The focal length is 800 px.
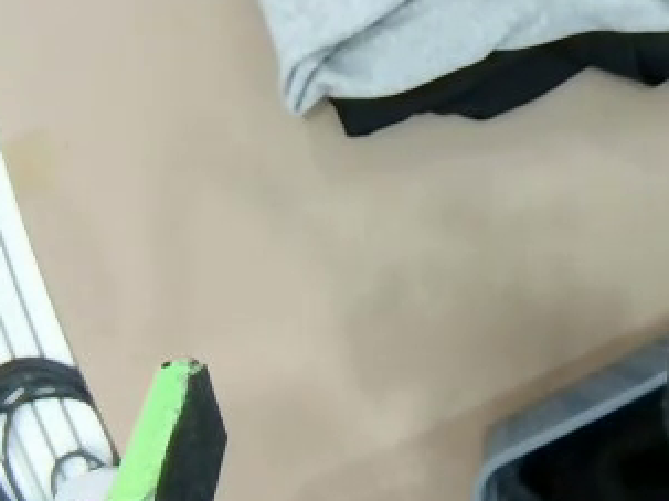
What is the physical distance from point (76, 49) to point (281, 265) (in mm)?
210

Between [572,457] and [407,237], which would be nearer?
[572,457]

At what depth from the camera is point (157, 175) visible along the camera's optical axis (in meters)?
0.524

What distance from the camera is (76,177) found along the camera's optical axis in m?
0.532

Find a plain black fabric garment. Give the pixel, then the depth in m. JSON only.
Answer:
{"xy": [504, 80], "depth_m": 0.474}

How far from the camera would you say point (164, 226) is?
52.3 cm

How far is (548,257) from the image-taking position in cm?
49.0

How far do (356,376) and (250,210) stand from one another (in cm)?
12.4

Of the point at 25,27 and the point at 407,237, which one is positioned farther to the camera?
the point at 25,27

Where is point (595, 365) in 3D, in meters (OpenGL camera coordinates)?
(0.161, -0.075, -0.485)

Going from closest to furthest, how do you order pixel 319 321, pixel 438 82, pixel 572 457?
pixel 572 457, pixel 438 82, pixel 319 321

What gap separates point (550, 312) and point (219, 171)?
229mm

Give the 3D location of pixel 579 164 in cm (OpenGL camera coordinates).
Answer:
(15.3, 5.3, -48.8)

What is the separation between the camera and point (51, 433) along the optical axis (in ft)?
2.219

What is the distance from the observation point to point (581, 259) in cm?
48.7

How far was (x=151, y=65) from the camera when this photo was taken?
526mm

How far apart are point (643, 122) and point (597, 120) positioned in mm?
31

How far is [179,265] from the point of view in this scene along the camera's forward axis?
0.521 metres
